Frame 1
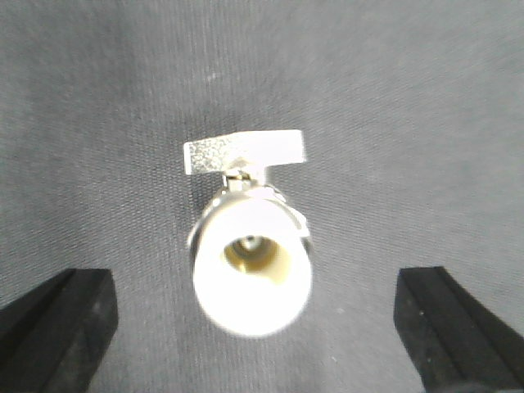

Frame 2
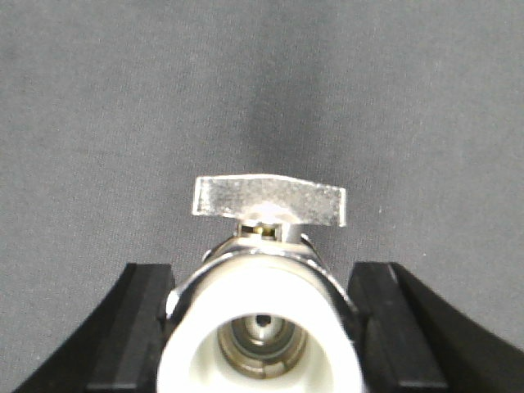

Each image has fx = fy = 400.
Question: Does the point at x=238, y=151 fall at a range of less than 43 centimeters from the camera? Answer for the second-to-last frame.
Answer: Yep

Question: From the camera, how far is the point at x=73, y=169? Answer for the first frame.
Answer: 19.9 centimeters

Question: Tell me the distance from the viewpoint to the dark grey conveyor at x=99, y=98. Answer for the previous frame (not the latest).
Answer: 19.4 centimeters

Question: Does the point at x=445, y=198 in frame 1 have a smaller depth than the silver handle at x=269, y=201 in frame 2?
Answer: Nope

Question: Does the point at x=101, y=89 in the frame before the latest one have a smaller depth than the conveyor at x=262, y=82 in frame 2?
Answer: Yep

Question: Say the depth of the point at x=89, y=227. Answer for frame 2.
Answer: 32.1 centimeters

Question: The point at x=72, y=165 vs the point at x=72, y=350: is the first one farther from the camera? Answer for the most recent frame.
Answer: Yep

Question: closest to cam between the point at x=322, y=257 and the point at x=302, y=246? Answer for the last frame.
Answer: The point at x=302, y=246

